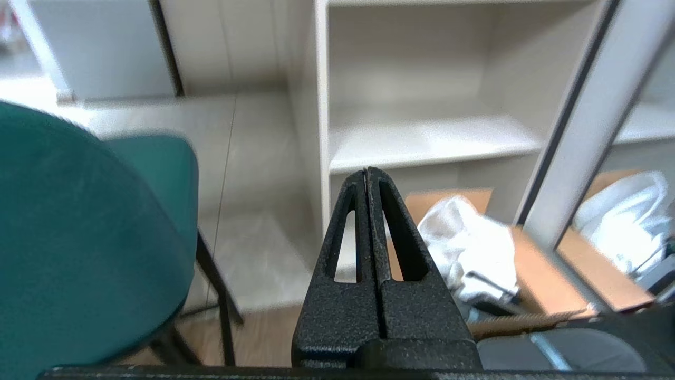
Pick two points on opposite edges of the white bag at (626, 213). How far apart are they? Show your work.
Physical size ≈ 23.1 cm
Opposite edges: (609, 186), (657, 263)
Size in the image = √((657 - 609)² + (263 - 186)²) = 91 px
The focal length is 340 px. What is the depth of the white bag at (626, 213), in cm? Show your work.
Distance = focal length × physical size / size in the image = 340 × 23.1 / 91 = 86.3 cm
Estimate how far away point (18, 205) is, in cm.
19.2
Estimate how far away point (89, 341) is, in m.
0.292
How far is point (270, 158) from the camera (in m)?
1.680
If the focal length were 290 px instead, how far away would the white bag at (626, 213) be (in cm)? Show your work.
Distance = focal length × physical size / size in the image = 290 × 23.1 / 91 = 73.6 cm
